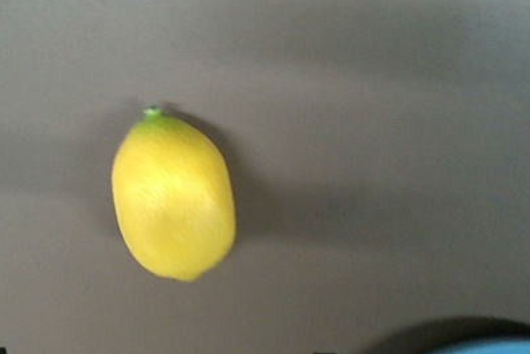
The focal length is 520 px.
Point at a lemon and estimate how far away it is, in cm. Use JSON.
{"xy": [172, 193], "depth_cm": 25.1}
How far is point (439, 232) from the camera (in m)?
0.30
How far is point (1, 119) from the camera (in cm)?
30.2
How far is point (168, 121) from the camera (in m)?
0.27
